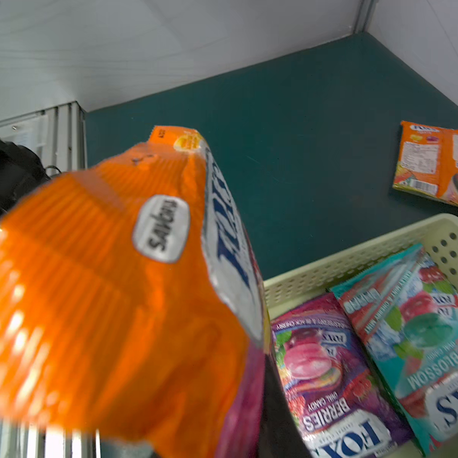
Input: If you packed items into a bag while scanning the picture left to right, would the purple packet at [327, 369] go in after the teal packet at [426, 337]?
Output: No
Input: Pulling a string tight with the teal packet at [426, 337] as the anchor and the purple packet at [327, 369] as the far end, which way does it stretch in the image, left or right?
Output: Left
